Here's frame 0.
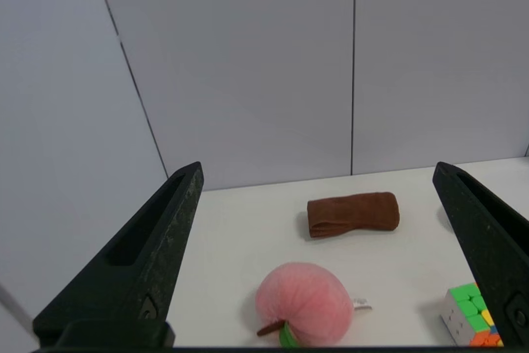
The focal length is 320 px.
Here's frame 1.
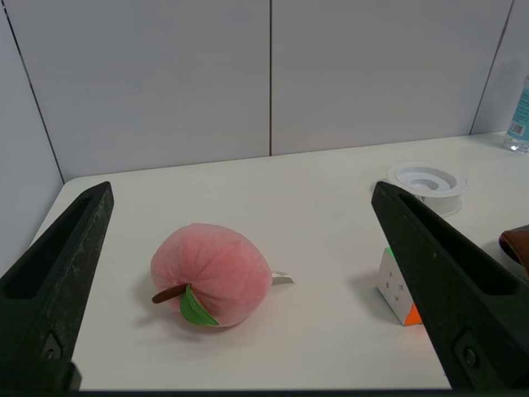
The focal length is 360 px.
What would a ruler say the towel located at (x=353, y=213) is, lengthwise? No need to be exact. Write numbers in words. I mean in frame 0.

Six inches.

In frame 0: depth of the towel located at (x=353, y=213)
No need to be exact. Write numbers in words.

Twenty-one inches.

